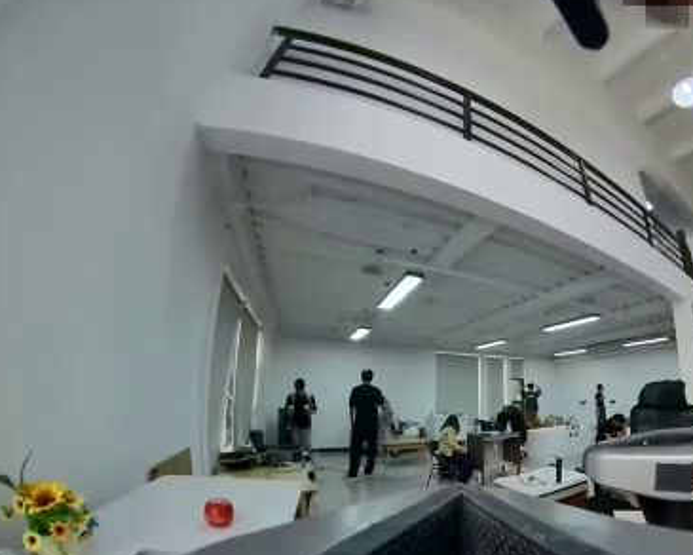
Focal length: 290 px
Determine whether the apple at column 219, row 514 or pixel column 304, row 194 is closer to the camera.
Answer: The apple at column 219, row 514.
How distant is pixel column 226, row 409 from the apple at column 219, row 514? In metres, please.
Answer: 3.43 m.
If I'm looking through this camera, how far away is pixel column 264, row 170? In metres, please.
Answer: 2.28 m.
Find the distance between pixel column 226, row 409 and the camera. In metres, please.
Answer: 3.62 m.
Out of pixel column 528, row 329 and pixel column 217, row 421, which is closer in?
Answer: Pixel column 217, row 421.
